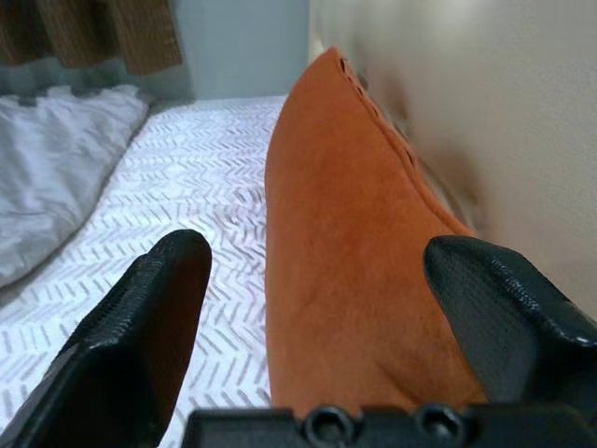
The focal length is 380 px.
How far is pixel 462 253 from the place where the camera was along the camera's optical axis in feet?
0.279

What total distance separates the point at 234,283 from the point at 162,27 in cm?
63.7

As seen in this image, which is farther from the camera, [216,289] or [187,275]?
[216,289]

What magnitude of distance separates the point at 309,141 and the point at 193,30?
2.103 feet

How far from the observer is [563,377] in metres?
0.060

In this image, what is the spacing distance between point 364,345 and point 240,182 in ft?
1.450

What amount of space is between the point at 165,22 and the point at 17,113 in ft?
1.231

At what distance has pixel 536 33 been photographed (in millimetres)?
207

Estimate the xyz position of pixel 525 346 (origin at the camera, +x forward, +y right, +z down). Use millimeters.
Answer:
(64, 39, 22)

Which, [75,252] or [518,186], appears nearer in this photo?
[518,186]

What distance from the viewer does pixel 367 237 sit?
0.228m

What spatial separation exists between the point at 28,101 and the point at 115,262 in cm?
65.0

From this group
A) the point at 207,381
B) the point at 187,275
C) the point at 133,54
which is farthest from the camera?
the point at 133,54

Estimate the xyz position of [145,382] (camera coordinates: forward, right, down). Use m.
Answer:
(0.063, -0.026, 0.028)

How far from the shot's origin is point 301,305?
0.819ft

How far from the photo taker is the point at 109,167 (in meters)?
0.636

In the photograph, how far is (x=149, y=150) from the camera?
70.9 cm

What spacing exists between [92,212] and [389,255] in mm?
488

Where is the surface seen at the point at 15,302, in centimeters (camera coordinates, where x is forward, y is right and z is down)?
(40.2, -30.5, 9.0)

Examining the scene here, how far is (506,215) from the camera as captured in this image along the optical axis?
0.240 metres

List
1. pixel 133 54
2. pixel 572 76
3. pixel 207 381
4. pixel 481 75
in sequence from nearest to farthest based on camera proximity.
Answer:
pixel 572 76, pixel 481 75, pixel 207 381, pixel 133 54

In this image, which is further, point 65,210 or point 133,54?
point 133,54

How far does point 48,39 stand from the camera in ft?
2.608
